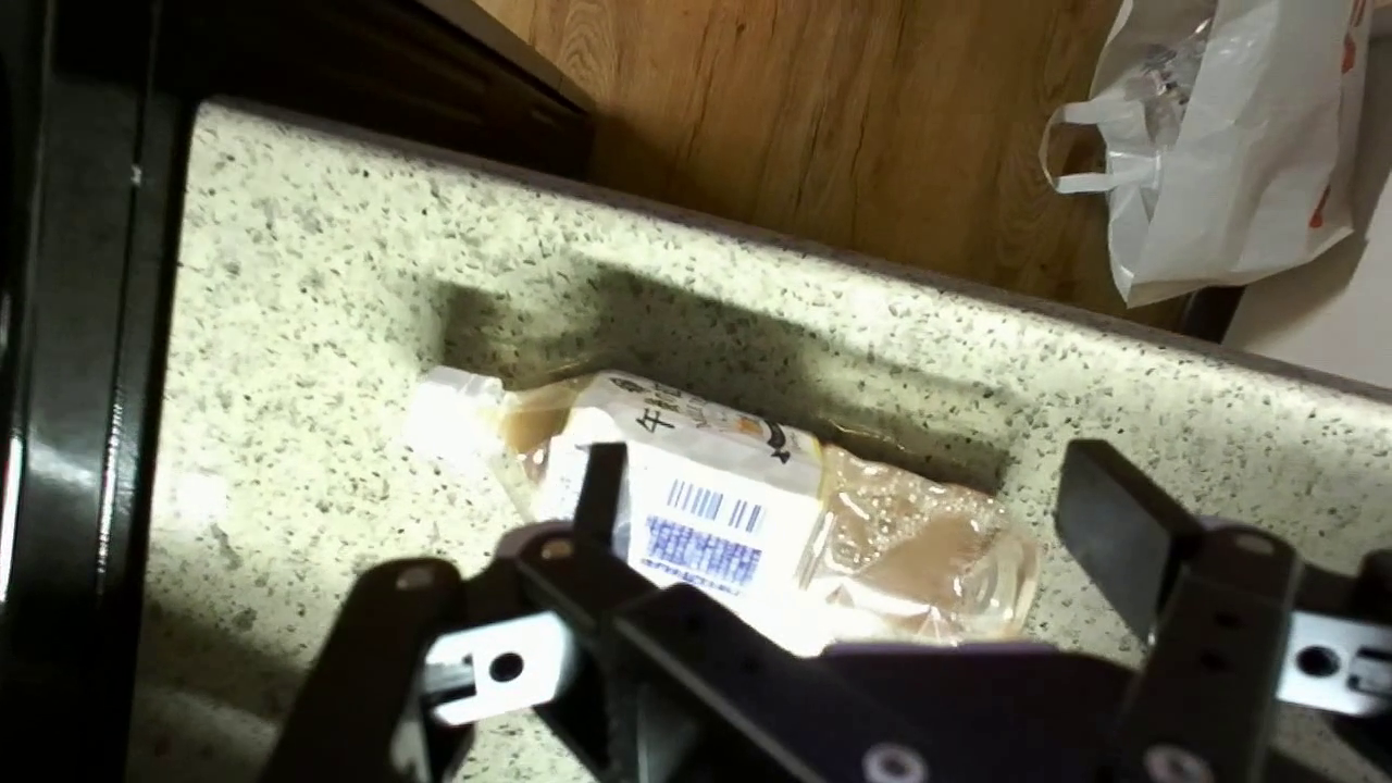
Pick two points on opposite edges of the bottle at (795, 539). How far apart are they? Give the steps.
Physical span ≈ 23.9 cm
Edges: (411, 406), (1023, 619)
Apparent span = √((1023 - 411)² + (619 - 406)²) = 648 px
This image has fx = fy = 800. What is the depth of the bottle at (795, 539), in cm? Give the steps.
Depth = focal length · physical span / apparent span = 800 · 23.9 / 648 = 29.5 cm
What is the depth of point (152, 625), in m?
0.34
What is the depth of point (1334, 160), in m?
0.85
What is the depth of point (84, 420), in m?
0.29
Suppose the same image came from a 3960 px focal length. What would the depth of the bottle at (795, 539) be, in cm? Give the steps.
Depth = focal length · physical span / apparent span = 3960 · 23.9 / 648 = 146.1 cm
